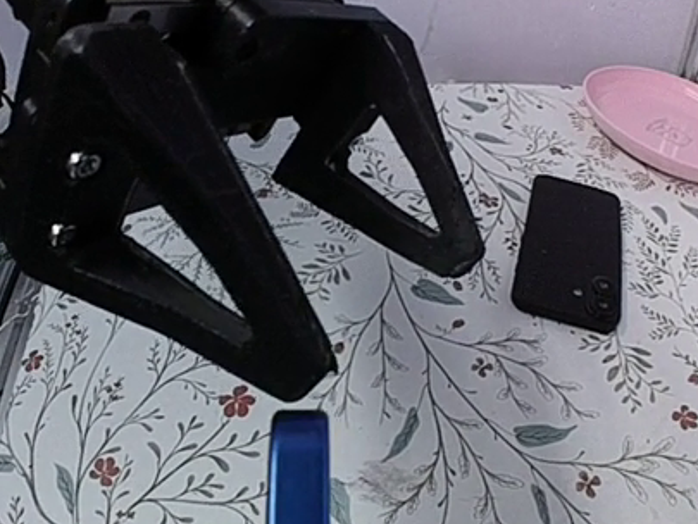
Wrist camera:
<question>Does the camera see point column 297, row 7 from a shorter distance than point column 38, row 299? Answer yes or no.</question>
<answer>yes</answer>
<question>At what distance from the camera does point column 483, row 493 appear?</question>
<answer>25.9 centimeters</answer>
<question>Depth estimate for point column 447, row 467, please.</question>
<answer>27.0 centimeters</answer>
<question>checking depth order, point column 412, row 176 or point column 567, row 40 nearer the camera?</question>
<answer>point column 412, row 176</answer>
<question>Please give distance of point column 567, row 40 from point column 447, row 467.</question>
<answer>54.7 centimeters</answer>
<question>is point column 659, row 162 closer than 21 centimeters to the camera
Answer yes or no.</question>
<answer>no</answer>
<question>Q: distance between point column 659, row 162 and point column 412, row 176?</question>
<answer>21.9 centimeters</answer>
